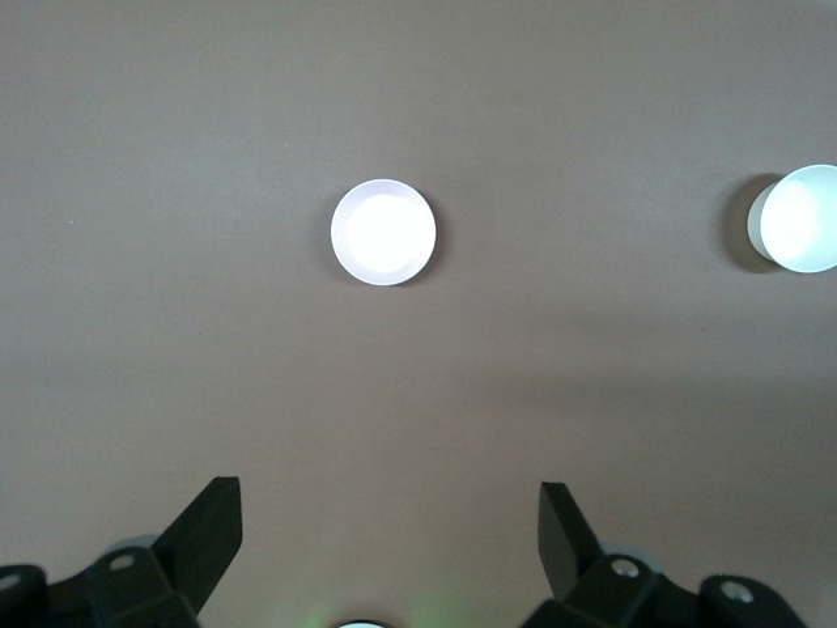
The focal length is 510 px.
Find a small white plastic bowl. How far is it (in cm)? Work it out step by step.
Location: (791, 221)
Opposite edges: (792, 173), (792, 270)
Span in the image = 270 - 173 = 97 px
True span ≈ 10.6 cm
Distance from the camera = focal length · true span / span in the image = 510 · 10.6 / 97 = 55.7 cm
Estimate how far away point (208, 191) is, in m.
0.612
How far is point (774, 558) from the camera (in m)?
0.658
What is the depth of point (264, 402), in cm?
64.5
